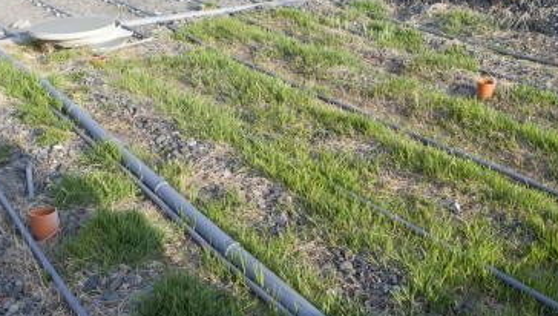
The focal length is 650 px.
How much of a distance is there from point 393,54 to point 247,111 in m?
2.26

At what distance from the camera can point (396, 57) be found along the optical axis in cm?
705

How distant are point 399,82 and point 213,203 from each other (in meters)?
2.64

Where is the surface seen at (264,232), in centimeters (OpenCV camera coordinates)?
(-9, 45, 394)

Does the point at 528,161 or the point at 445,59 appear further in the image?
the point at 445,59

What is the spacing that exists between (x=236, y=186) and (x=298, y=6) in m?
5.52

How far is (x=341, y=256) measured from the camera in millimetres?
3687

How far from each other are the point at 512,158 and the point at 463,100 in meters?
0.99

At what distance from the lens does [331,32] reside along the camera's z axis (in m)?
8.03

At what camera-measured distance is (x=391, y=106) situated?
5761 mm

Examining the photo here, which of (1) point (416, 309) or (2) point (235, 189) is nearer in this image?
(1) point (416, 309)

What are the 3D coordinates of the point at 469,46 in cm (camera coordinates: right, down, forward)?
(221, -129, 742)

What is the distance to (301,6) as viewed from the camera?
9.43m

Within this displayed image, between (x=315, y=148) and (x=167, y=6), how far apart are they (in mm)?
5975

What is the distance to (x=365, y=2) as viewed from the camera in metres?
9.51

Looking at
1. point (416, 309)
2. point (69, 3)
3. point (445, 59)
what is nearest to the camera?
point (416, 309)

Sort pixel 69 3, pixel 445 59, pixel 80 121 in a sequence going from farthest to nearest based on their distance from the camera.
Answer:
pixel 69 3, pixel 445 59, pixel 80 121

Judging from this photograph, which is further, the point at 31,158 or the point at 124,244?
the point at 31,158

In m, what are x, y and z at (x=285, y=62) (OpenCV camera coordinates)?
(0.08, -1.05, 7.05)

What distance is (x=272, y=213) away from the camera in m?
4.15

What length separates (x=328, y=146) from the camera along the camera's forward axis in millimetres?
5017

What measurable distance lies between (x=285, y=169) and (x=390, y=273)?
4.35 ft

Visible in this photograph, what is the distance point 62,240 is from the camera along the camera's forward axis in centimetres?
389
